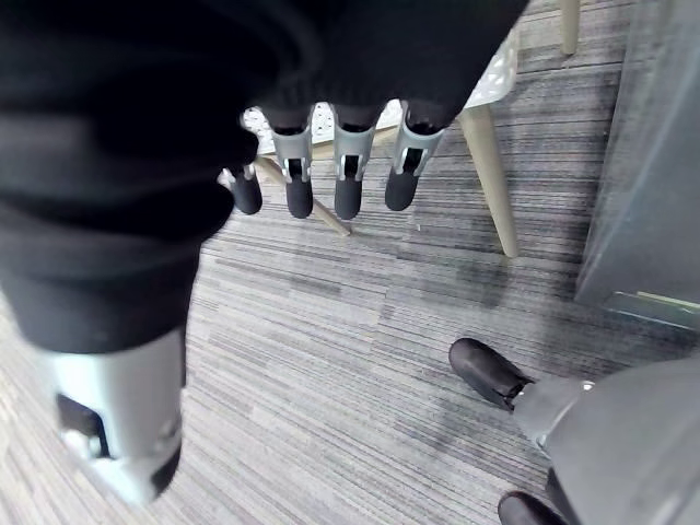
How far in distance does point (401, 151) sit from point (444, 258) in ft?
1.623

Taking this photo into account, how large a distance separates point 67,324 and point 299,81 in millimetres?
58

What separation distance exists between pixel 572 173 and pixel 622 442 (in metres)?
0.472

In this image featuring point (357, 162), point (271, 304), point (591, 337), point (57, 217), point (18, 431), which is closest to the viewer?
point (57, 217)

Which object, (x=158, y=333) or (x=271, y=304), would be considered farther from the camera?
(x=271, y=304)

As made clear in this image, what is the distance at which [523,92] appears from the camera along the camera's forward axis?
0.581 meters

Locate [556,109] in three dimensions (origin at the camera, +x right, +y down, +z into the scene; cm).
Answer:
(34.3, -27.7, 55.2)

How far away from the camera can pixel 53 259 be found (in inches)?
1.89

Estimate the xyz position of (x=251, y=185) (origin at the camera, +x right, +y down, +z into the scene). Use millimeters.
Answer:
(-41, -44, 156)

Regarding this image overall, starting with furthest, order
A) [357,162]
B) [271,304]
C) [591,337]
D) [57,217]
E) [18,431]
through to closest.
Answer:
[18,431]
[271,304]
[591,337]
[357,162]
[57,217]

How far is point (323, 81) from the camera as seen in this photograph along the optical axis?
67 millimetres

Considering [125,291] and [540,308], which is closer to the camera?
[125,291]

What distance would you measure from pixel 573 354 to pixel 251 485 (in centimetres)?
65.2

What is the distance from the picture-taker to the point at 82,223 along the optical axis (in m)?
0.047

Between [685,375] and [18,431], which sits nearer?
[685,375]

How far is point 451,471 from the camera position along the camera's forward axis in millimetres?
550

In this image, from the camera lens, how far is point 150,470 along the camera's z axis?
0.239 feet

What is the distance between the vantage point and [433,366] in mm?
586

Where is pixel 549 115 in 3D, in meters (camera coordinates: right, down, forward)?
(0.335, -0.270, 0.555)

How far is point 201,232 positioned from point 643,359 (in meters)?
0.596

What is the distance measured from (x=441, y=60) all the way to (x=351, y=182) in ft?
0.305

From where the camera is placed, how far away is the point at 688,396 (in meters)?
0.160

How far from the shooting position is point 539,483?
496 mm
